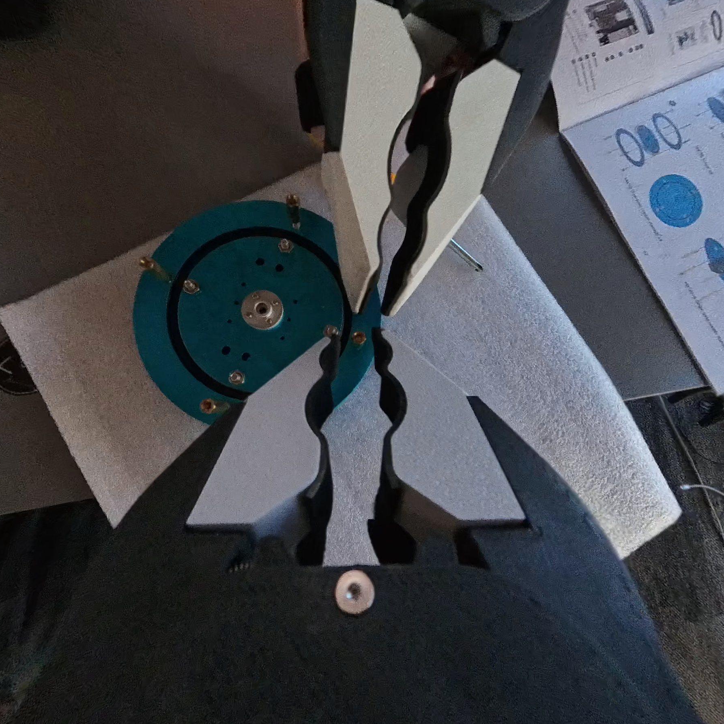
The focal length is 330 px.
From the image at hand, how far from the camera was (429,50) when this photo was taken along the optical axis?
128 mm

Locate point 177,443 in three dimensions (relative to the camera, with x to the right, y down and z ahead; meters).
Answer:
(-0.098, 0.044, 0.173)

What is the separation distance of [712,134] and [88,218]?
0.43 m

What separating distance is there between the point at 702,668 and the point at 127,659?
58.44 inches

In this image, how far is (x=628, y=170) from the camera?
235 millimetres

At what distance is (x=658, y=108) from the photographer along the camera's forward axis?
245 millimetres

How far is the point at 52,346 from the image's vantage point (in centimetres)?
17.3

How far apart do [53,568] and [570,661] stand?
15.49 inches

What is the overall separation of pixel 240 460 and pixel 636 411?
1246 millimetres

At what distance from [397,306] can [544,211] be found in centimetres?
15.1

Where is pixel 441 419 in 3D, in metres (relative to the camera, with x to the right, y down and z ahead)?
(0.022, 0.016, 0.088)

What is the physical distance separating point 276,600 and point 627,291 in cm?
27.3

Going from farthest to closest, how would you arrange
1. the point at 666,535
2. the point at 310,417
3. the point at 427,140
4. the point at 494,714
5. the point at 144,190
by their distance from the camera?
the point at 666,535 → the point at 144,190 → the point at 427,140 → the point at 310,417 → the point at 494,714

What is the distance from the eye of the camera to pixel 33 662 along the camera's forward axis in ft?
0.87

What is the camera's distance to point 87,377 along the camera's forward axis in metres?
0.17

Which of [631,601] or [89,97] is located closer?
[631,601]

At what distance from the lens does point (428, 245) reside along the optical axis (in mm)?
140

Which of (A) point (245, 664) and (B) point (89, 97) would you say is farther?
(B) point (89, 97)

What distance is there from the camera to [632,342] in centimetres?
21.7

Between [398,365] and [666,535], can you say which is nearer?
[398,365]

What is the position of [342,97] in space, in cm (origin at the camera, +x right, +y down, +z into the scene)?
(-0.6, -8.6, 10.8)

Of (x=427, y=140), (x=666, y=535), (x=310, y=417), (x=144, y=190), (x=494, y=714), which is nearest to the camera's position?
(x=494, y=714)

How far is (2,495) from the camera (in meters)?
0.16
